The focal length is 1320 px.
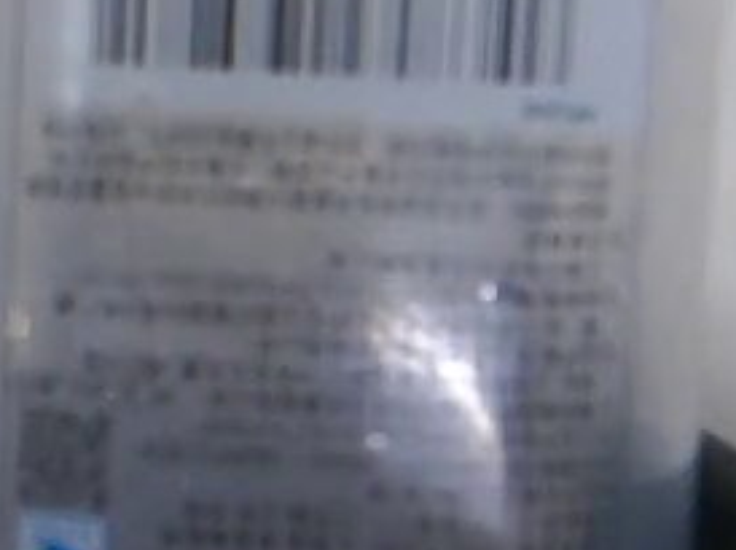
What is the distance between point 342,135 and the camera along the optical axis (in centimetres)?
8.6

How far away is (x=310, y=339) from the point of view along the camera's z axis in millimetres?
86

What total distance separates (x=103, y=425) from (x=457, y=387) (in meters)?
0.023

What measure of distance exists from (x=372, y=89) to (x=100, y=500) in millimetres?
32

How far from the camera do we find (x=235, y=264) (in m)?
0.085

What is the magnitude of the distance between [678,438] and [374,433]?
0.040 m

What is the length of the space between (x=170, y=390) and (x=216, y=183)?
14 mm

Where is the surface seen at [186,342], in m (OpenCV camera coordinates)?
(-0.012, 0.004, 0.084)

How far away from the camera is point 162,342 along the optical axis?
0.084 m

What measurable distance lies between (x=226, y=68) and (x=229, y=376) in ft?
0.066

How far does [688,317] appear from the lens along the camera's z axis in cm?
15.1

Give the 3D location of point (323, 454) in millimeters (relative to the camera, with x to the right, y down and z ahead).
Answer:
(-3, 12, 86)

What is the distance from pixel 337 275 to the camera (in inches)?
3.39

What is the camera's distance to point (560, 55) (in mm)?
90

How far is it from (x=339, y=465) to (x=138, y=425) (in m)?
0.013

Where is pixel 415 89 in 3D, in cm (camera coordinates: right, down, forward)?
(0.3, -1.2, 8.7)

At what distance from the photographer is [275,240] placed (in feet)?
0.280

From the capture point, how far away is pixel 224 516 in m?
0.085
